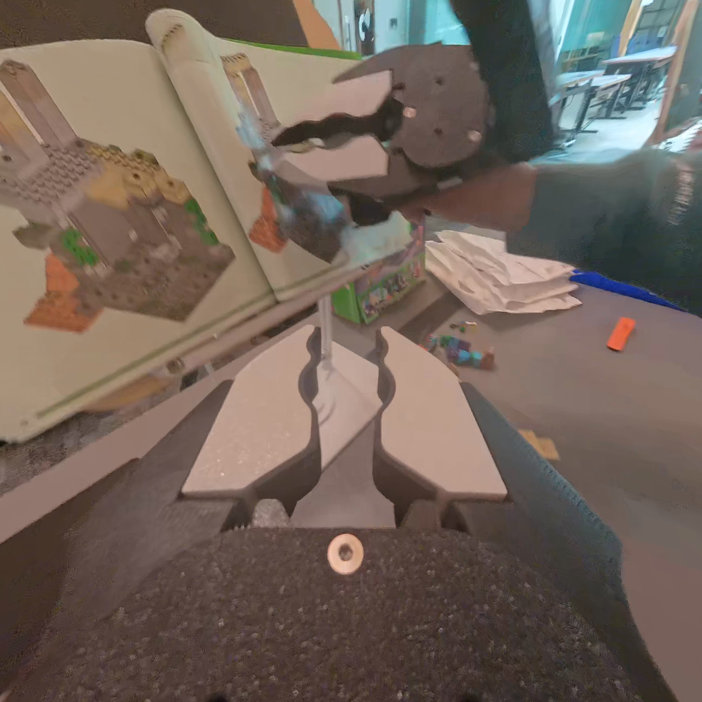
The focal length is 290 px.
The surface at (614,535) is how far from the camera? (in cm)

roughly 25.3 cm

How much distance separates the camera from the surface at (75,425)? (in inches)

roughly 51.5 in

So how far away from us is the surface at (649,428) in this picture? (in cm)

roughly 32.1 cm

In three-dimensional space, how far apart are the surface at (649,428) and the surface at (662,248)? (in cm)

roughly 23.7 cm

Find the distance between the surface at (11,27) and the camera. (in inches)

roughly 6.2 in

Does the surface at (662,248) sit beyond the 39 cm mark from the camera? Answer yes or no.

no

